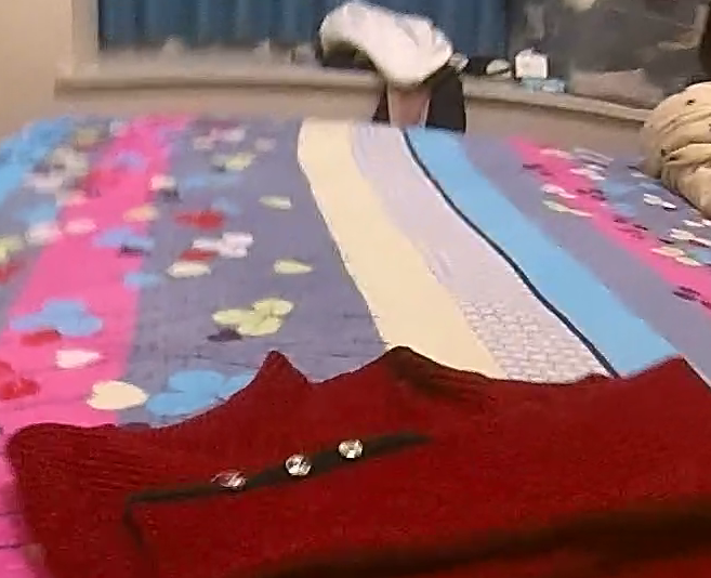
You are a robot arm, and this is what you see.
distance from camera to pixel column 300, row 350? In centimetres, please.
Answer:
Roughly 61.7 cm.
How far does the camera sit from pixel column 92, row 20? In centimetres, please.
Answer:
Roughly 235.8 cm.
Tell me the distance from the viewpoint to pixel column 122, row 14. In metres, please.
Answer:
Roughly 2.479 m.
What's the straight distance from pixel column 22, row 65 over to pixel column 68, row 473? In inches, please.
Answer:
Roughly 69.9 in.
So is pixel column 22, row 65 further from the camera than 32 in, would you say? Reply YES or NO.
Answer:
YES.
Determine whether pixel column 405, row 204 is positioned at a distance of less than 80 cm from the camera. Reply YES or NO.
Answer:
NO.
